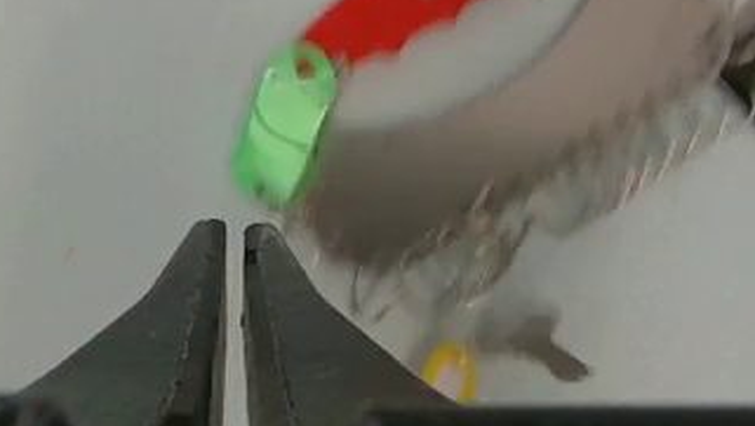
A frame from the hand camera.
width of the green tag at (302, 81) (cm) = 2
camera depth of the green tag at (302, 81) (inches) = 11
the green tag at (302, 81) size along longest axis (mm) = 52
